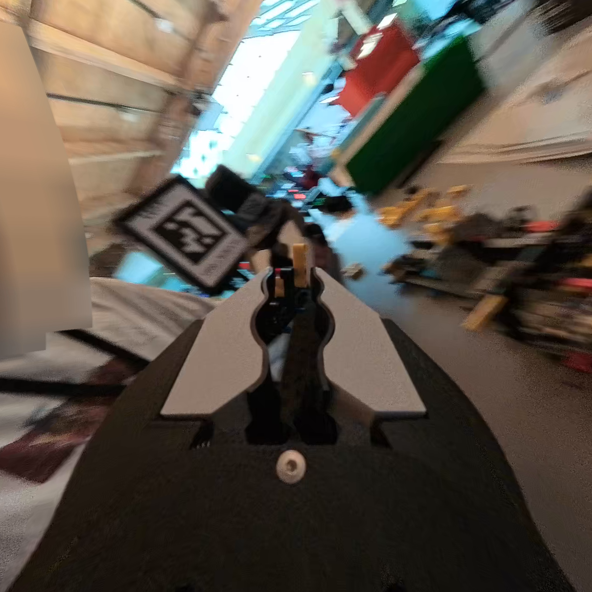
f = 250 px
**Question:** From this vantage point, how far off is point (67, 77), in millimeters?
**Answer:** approx. 2794 millimeters

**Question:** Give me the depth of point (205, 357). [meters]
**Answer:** approx. 0.079 meters

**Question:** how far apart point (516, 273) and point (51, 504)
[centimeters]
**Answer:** approx. 38.6 centimeters

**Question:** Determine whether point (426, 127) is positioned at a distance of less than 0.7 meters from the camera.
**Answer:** yes

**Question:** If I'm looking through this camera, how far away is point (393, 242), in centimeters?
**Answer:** approx. 35.5 centimeters

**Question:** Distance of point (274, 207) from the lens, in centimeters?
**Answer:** approx. 32.8 centimeters

